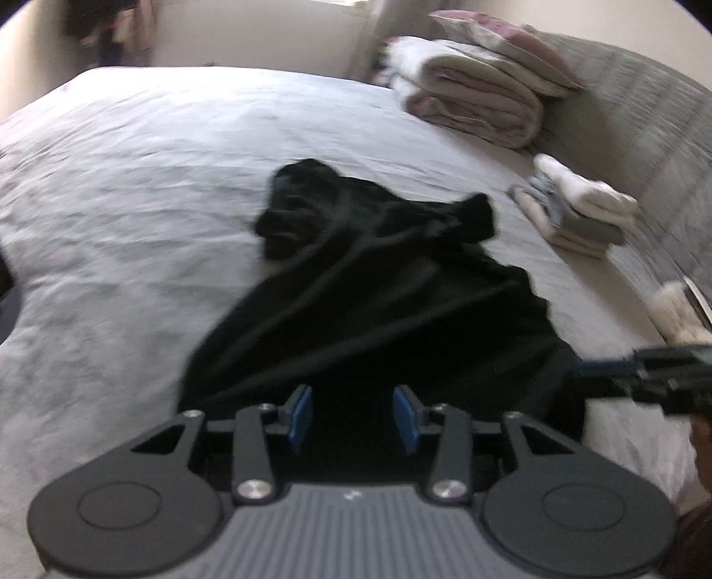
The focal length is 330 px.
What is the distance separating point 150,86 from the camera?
0.722 meters

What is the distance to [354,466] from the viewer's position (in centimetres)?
18.6

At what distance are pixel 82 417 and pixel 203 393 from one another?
0.294 ft

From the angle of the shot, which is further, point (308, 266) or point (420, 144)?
point (420, 144)

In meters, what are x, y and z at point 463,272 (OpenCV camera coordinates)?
(0.122, -0.044, 0.346)

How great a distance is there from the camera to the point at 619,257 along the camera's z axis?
58.6 cm

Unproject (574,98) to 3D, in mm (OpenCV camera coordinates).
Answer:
(835, -801, 828)

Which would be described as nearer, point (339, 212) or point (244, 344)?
point (244, 344)

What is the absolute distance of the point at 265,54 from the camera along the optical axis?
1729mm

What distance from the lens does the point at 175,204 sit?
32.4 centimetres

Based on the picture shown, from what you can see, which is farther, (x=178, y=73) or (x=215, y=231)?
(x=178, y=73)

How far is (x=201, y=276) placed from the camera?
10.29 inches

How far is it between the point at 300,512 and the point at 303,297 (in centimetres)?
21.2

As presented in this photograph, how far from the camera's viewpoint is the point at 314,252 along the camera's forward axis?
0.292 meters

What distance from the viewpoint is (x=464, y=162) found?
684 mm

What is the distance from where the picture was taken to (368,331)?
25.7 centimetres

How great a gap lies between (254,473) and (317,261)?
0.773 ft

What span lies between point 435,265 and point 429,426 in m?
0.266

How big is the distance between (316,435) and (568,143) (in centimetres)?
124.2

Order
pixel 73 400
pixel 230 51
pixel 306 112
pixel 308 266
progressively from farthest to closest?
pixel 230 51 > pixel 306 112 > pixel 308 266 > pixel 73 400

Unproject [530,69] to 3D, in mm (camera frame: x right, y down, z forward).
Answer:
(632, -852, 798)

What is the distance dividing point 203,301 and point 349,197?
0.738 feet

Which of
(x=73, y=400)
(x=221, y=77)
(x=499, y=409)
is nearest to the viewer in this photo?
(x=73, y=400)
